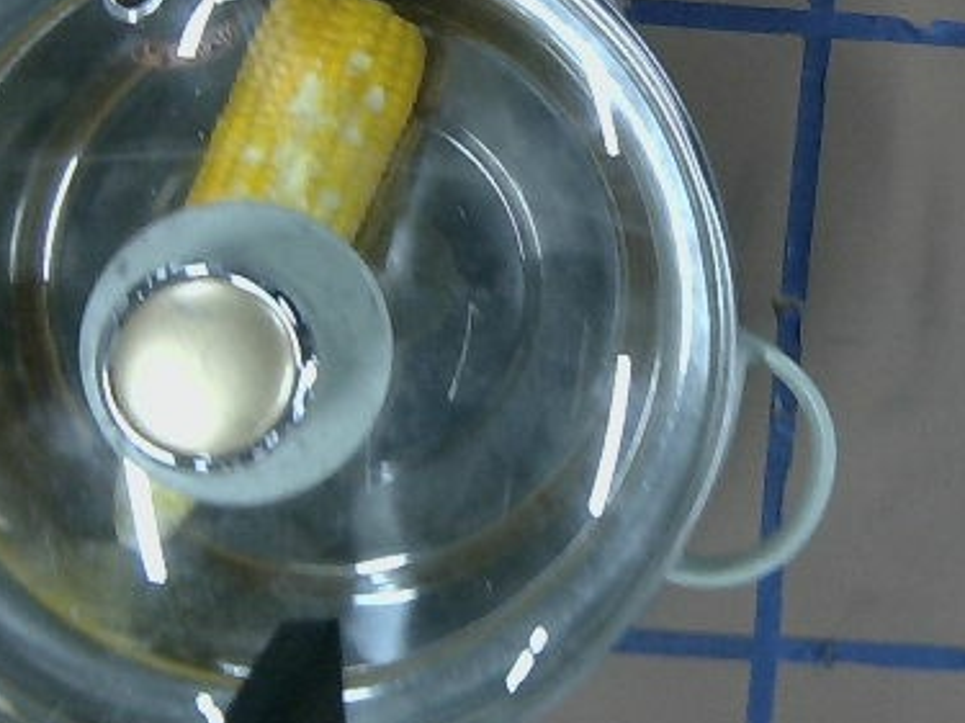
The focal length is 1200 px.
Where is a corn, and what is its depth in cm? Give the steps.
Pixel: (322, 101)
Endpoints: (238, 79), (395, 145)
Apparent span = sqrt((395 - 238)**2 + (145 - 79)**2) = 170 px
Real span ~ 4.8 cm
Distance from the camera = focal length * real span / apparent span = 1200 * 4.8 / 170 = 33.9 cm
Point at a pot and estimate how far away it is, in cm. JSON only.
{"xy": [258, 258], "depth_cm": 25.7}
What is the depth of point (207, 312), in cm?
24.6
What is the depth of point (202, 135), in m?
0.38
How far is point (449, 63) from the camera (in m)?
0.37
